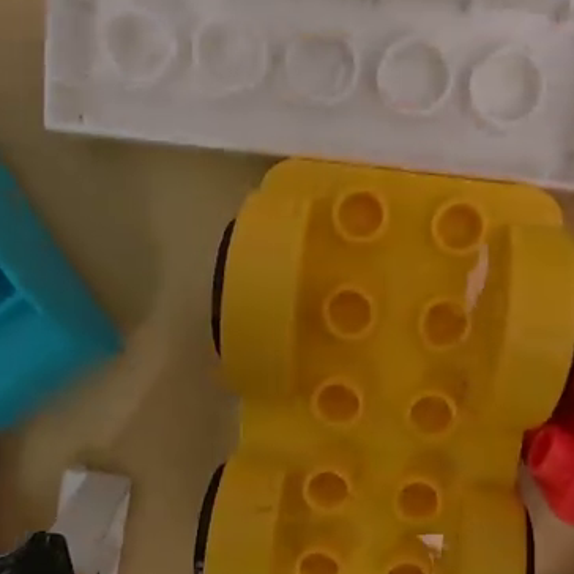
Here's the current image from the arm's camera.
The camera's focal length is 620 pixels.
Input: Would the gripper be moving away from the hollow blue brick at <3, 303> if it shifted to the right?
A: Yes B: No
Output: A
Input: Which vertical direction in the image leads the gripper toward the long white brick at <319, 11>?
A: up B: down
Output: A
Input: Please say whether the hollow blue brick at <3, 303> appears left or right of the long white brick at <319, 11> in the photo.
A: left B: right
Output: A
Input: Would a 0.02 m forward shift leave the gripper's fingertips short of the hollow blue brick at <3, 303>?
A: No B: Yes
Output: B
